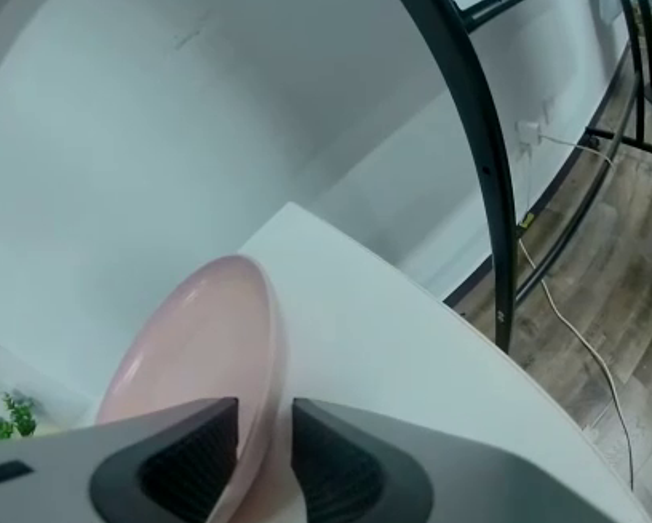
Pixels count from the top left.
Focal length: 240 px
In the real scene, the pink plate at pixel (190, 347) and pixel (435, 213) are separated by 65.0 cm, point to point.
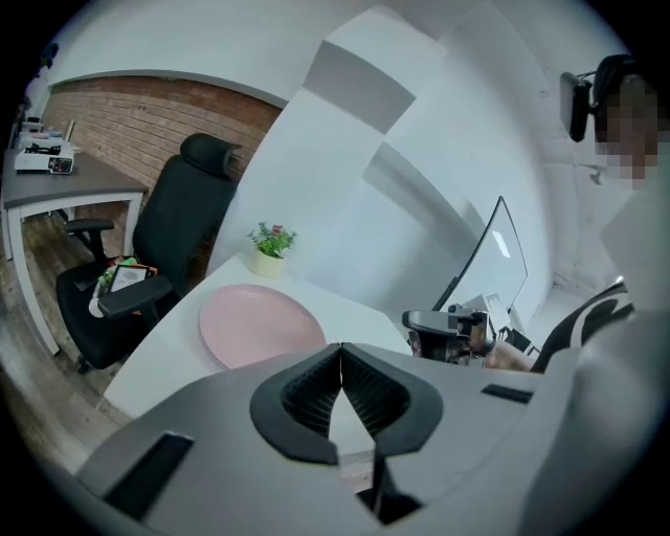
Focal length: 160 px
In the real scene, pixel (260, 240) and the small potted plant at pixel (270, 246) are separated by 4.1 cm, point to point.
